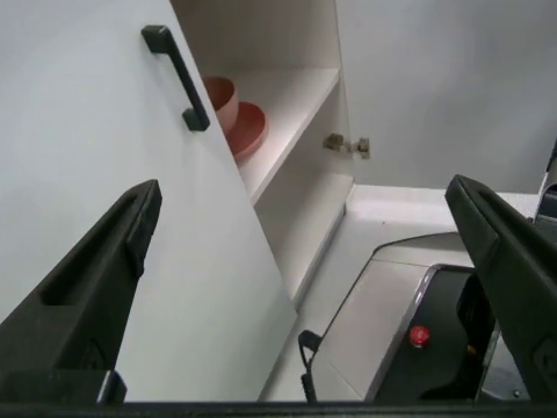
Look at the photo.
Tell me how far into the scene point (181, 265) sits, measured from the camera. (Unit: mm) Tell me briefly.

In this image, the depth of point (181, 265) is roughly 386 mm.

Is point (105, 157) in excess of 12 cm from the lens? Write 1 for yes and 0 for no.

1

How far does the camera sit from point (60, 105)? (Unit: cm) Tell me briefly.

Point (60, 105) sits 25.0 cm from the camera.

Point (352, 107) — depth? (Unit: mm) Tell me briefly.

From the lens, point (352, 107) is about 797 mm away.

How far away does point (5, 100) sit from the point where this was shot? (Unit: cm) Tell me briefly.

The depth of point (5, 100) is 22.1 cm.

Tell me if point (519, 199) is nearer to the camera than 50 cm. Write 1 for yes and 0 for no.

0

